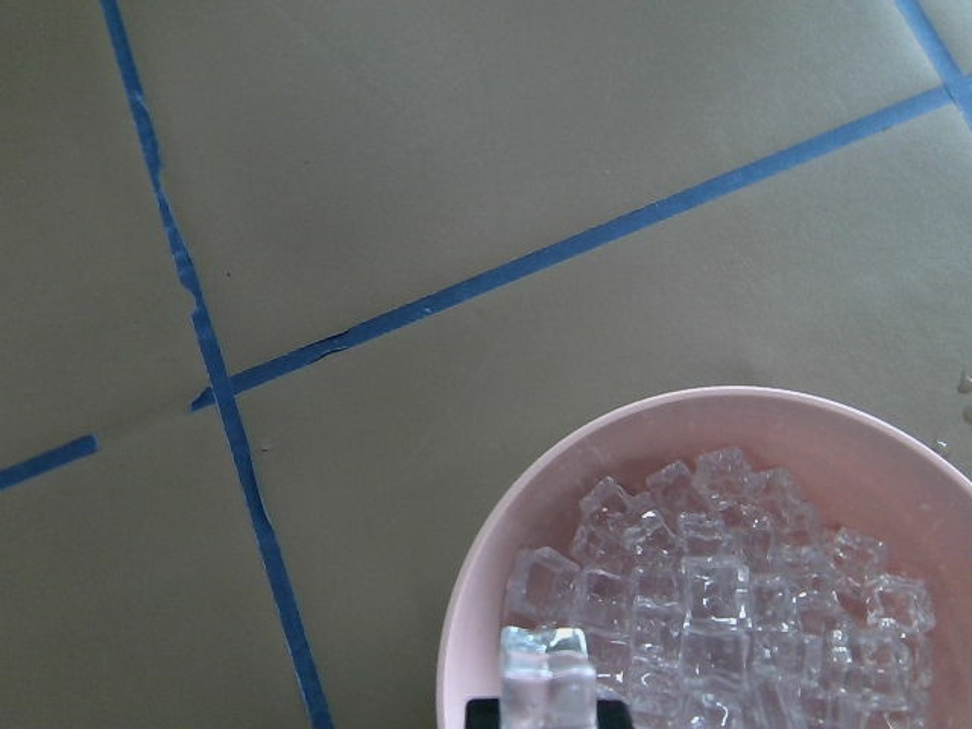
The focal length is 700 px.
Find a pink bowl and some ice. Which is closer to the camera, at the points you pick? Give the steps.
Pink bowl: at (872, 479), depth ≈ 25.9 cm
Ice: at (541, 577), depth ≈ 29.0 cm
Depths: 25.9 < 29.0
Closer: pink bowl
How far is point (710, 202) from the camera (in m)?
0.36
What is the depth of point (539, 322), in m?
0.35
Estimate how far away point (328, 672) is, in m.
0.33
